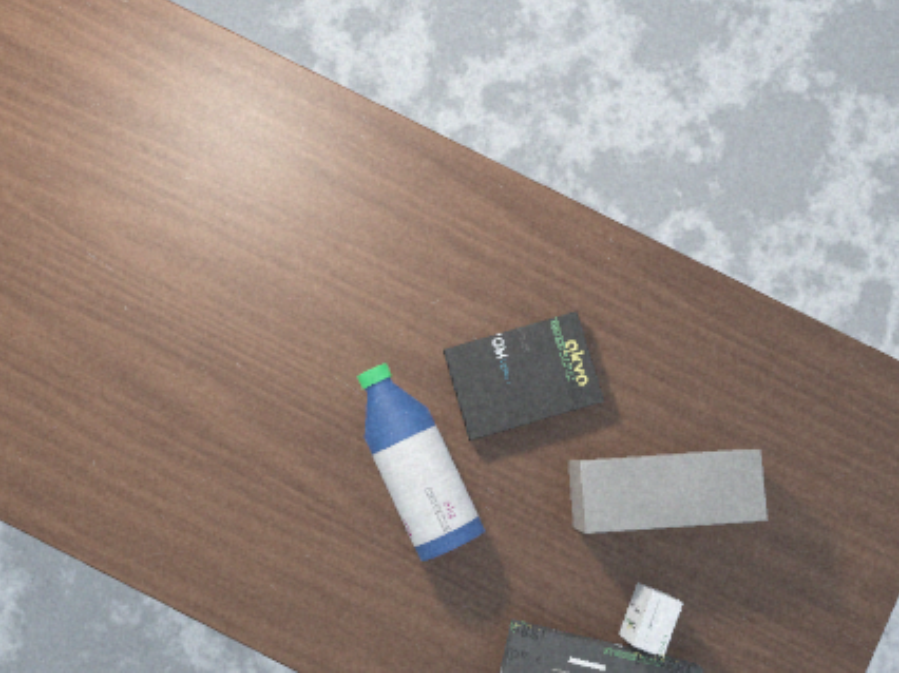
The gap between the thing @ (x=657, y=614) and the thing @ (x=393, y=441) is 0.154 metres.
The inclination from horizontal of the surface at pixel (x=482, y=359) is 0 degrees.
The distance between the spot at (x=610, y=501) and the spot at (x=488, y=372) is 0.165 metres.
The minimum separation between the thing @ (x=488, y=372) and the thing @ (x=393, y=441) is 0.024 metres.
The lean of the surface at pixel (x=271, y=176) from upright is 90 degrees.
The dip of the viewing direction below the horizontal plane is 84 degrees.
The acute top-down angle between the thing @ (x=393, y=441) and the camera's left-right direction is 65 degrees.
